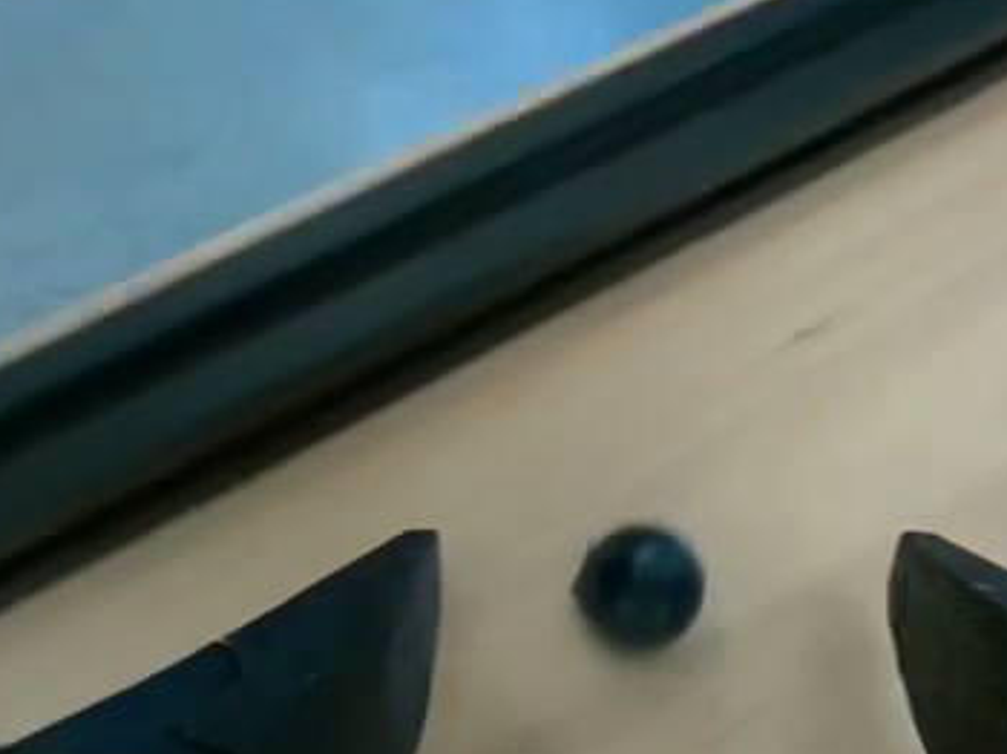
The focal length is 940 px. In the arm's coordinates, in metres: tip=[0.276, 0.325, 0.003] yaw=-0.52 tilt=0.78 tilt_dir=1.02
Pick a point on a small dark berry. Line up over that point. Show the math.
Small dark berry: pixel (640, 585)
Spot straight below the gripper: (658, 580)
Gap right in the image ≈ -0.002 m
Gap up in the image ≈ 0.000 m
Image right, in the arm's axes = (cos(yaw), sin(yaw)) = (cos(-0.52), sin(-0.52)) = (0.868, -0.497)
Image up, in the arm's axes = (-sin(yaw), cos(yaw)) = (0.497, 0.868)
Move = gap right × image right + gap up × image up = -0.002 × (0.868, -0.497) + 0.000 × (0.497, 0.868) = (-0.002, 0.001) m
Target = tip + move = (0.276, 0.325) + (-0.002, 0.001) = (0.274, 0.326) m
Distance to move = √((-0.002)² + 0.001²) = 0.002 m
Lined up to begin with (within 0.02 m)? 0.002 < 0.02, so yes
